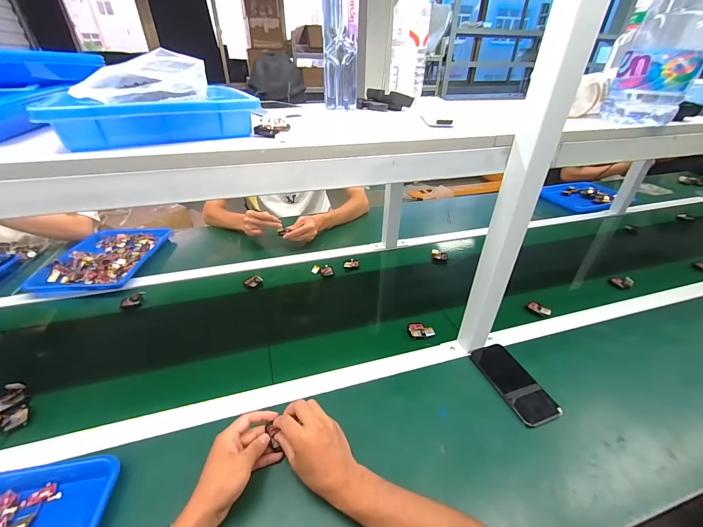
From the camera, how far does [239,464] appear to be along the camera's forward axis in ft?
1.286

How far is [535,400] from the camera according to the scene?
525 millimetres

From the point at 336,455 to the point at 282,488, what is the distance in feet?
0.337

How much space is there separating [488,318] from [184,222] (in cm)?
212.8

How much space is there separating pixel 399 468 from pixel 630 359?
0.535 metres

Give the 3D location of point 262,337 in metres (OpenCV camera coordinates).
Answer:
(-0.365, 0.302, 1.258)

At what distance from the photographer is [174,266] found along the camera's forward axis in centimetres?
91.9

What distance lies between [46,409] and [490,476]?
71.6cm

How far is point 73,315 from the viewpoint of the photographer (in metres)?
0.988

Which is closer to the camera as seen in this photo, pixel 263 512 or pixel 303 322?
pixel 263 512

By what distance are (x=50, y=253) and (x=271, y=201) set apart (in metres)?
0.675

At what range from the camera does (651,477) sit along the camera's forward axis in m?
0.433

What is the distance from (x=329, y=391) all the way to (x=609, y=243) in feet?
3.961

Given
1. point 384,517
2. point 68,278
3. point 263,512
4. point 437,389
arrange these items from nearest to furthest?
point 384,517
point 263,512
point 437,389
point 68,278

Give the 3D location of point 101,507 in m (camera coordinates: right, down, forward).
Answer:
(-0.310, 0.303, 0.381)

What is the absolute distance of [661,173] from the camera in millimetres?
1619

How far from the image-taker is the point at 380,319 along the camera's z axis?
1.087 metres

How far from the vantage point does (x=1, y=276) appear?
784 millimetres

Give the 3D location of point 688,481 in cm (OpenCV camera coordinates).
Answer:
(46.7, 30.3, 42.6)

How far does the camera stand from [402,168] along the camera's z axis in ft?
1.349

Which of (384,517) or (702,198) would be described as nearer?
(384,517)

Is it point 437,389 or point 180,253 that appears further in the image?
point 180,253

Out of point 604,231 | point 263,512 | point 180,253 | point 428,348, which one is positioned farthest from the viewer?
point 604,231
